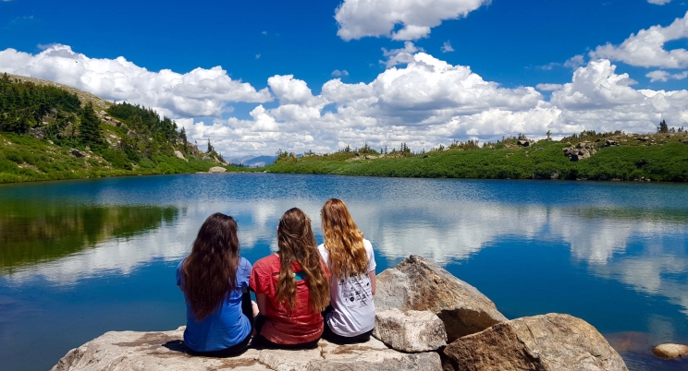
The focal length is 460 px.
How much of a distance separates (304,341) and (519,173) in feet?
253

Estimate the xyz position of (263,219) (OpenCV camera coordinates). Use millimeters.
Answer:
(-4897, 2045, 28139)

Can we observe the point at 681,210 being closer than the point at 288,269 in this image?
No

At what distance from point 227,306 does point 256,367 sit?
0.80 meters

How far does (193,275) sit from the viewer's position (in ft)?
18.2

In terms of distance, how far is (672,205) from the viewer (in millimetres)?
35129

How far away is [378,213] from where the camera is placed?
3075cm

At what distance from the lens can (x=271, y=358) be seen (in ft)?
18.7

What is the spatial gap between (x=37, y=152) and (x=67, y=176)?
356 inches

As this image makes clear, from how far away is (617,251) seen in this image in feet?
63.6

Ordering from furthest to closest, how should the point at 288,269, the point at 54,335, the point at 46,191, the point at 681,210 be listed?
the point at 46,191 > the point at 681,210 > the point at 54,335 > the point at 288,269

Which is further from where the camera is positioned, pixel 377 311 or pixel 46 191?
pixel 46 191

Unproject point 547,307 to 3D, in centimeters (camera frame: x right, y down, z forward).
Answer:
(551, 331, 1267)

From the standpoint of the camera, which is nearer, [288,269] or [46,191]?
[288,269]

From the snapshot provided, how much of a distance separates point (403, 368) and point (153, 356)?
3.10 meters

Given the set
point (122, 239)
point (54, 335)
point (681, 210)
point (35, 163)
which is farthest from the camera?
point (35, 163)

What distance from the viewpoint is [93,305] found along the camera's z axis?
12.4 metres

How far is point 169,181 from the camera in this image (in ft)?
238

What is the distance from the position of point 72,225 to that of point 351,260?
24294mm

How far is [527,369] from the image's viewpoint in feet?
21.7

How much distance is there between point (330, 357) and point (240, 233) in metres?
17.2

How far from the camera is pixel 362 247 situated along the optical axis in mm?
6124

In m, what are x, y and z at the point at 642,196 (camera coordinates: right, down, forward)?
(27.04, 0.96, 42.42)
